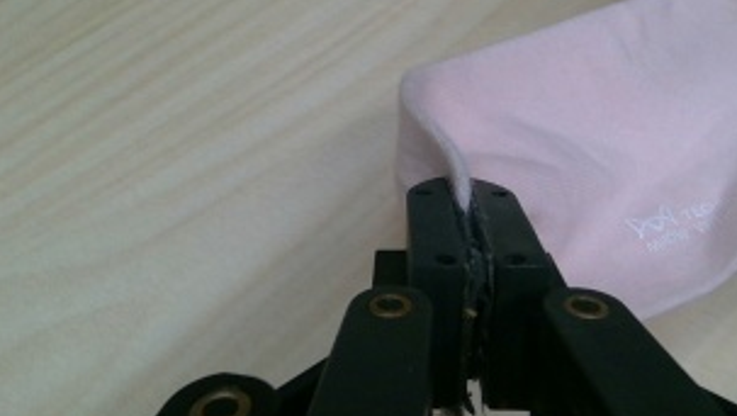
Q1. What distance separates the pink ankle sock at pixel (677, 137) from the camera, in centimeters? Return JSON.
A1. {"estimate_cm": 13.1}

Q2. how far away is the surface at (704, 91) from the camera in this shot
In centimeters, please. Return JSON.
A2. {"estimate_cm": 13.7}

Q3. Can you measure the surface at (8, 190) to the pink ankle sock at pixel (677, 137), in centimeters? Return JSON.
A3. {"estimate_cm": 17.9}

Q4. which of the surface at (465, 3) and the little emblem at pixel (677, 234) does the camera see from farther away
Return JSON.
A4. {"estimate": "surface at (465, 3)"}

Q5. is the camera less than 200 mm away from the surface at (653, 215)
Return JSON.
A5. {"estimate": true}

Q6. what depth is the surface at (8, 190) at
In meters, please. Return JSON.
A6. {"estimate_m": 0.150}

